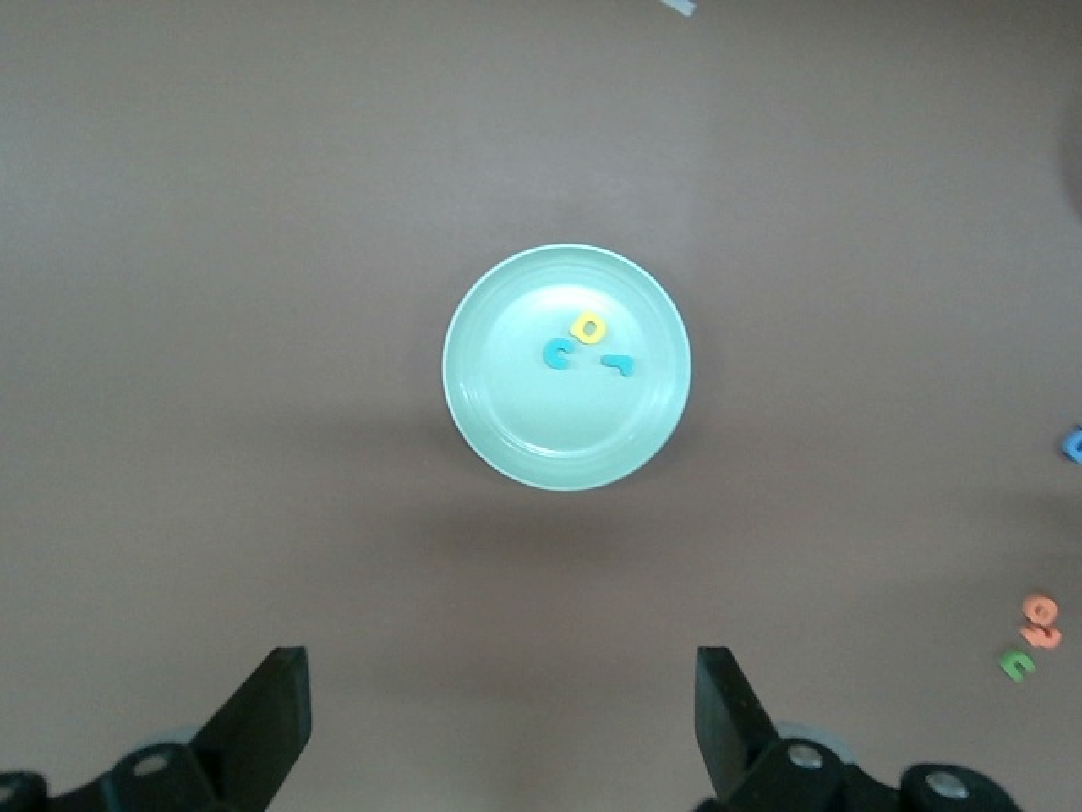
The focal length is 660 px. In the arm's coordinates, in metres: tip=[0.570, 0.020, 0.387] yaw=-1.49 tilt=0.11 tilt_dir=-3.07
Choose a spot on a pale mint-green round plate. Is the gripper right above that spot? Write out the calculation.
Pale mint-green round plate: at (565, 410)
Spot straight below the gripper: (533, 395)
Offset right in the image ≈ 0.026 m
Offset up in the image ≈ -0.013 m
Image right, in the arm's axes = (cos(yaw), sin(yaw)) = (cos(-1.49), sin(-1.49)) = (0.081, -0.997)
Image up, in the arm's axes = (-sin(yaw), cos(yaw)) = (0.997, 0.081)
Move = offset right · image right + offset up · image up = 0.026 · (0.081, -0.997) + (-0.013) · (0.997, 0.081) = (-0.011, -0.027) m
New position = tip + move = (0.570, 0.020) + (-0.011, -0.027) = (0.559, -0.007) m
Distance to move = √((-0.011)² + (-0.027)²) = 0.029 m
Lined up (within 0.02 m)? 0.029 ≥ 0.02, so no
